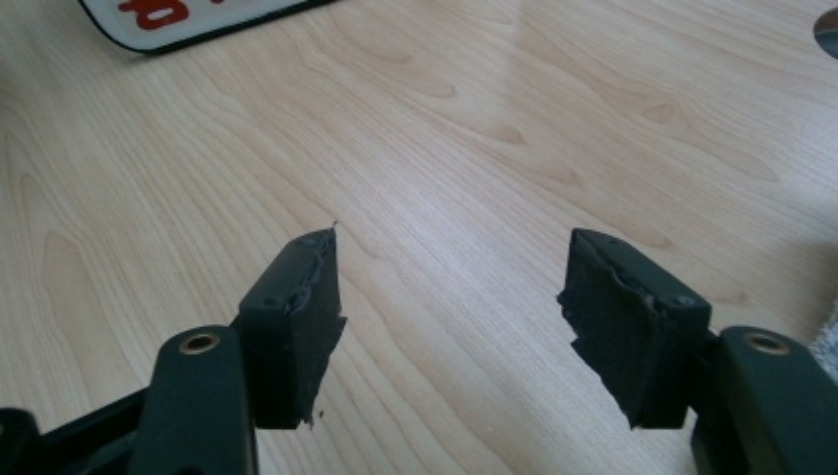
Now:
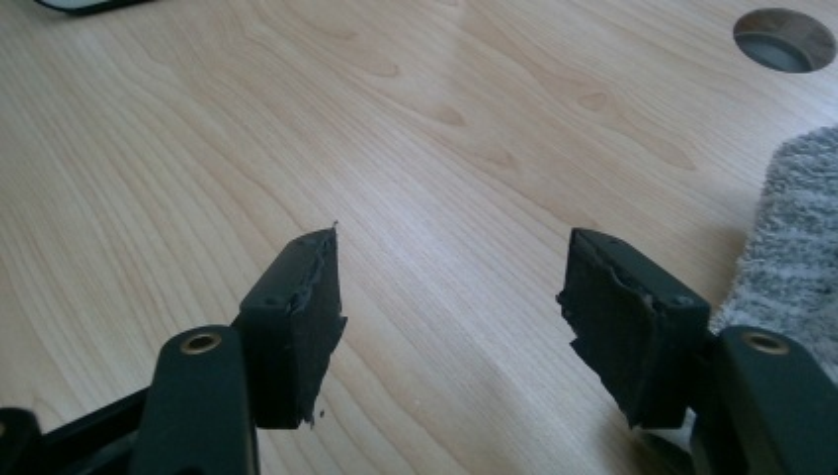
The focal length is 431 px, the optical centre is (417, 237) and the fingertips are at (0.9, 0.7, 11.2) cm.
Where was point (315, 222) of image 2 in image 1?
[376, 243]
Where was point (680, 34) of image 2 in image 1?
[751, 38]
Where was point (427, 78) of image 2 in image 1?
[484, 97]
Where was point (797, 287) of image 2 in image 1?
out of view
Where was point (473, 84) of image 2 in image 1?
[531, 101]
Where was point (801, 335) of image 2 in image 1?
out of view
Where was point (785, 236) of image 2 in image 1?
out of view
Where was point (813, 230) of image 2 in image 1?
out of view
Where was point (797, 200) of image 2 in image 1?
out of view
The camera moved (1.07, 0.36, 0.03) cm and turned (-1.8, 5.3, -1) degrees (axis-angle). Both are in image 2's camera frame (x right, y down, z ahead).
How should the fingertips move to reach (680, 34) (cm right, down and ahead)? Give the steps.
In image 1: (751, 38)
Lens distortion: small
Corrected for the turn = (751, 38) rotated by (1.8, -5.3, 1) degrees = (699, 40)
Disparity in x = 699 - 680 = 19 px
Pixels from centre = 699 - 417 = 282 px
Depth = (focal length * move right - pixels from centre * move ahead) / disparity = (431 * 1.07 - 282 * 0.03) / 19 = (461.17 - 8.46) / 19 = 452.71 / 19 = 23.8 cm
Right of the camera ~ 14.7 cm
Down from the camera ~ -11.3 cm
Offset = (right, down, depth) - fingertips = (14.7, -11.3, 23.8) - (0.9, 0.7, 11.2) = (13.8, -12.0, 12.6) cm
Is that point where the fingertips would close? no
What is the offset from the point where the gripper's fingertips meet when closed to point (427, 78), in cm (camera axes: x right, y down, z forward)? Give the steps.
In image 1: (484, 97)
Lens distortion: small
Corrected for the turn = (484, 97) rotated by (1.8, -5.3, 1) degrees = (447, 84)
Disparity in x = 447 - 427 = 20 px
Pixels from centre = 447 - 417 = 30 px
Depth = (focal length * move right - pixels from centre * move ahead) / disparity = (431 * 1.07 - 30 * 0.03) / 20 = (461.17 - 0.9) / 20 = 460.27 / 20 = 23.0 cm
Right of the camera = (x - centre x) * depth / focal length = (427 - 417) * 23.0 / 431 = 0.5 cm
Down from the camera = (y - centre y) * depth / focal length = (78 - 237) * 23.0 / 431 = -8.5 cm
Offset = (right, down, depth) - fingertips = (0.5, -8.5, 23.0) - (0.9, 0.7, 11.2) = (-0.4, -9.2, 11.8) cm
Is that point where the fingertips would close? no
